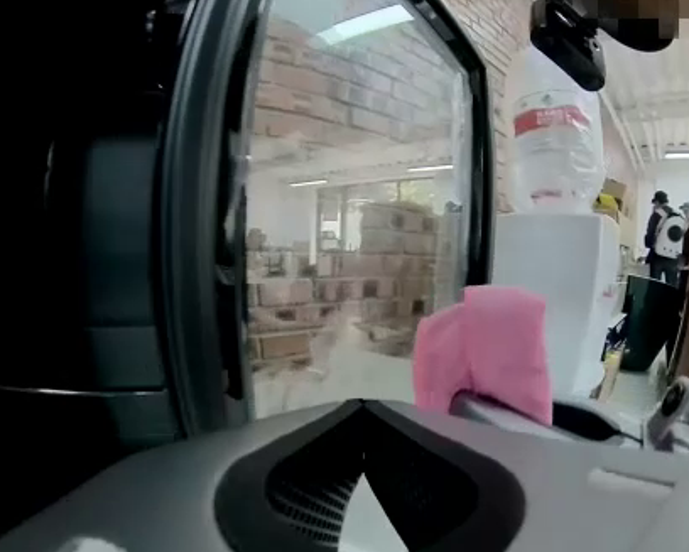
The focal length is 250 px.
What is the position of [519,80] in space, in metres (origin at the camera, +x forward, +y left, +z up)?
(0.481, -0.447, 0.518)

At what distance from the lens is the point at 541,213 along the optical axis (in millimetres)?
475

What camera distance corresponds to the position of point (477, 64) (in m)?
0.278

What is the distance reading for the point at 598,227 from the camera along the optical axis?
14.41 inches

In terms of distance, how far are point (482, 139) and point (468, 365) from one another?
0.324 meters

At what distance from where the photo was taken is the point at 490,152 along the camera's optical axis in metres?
0.304

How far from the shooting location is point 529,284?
511 millimetres

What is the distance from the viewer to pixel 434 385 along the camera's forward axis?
0.408 ft

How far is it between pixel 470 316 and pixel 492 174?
0.930 feet

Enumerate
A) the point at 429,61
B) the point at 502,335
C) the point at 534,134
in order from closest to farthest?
the point at 502,335 → the point at 429,61 → the point at 534,134

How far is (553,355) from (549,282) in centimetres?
16.8

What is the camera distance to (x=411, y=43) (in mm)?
210

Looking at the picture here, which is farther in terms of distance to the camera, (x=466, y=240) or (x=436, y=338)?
(x=466, y=240)

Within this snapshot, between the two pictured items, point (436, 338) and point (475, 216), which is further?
point (475, 216)

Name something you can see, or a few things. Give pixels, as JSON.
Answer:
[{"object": "fridge", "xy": [10, 223]}]

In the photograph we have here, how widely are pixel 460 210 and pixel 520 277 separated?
359mm

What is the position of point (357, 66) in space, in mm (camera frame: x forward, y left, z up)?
(179, -8, 176)

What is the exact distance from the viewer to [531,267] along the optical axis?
50.6cm
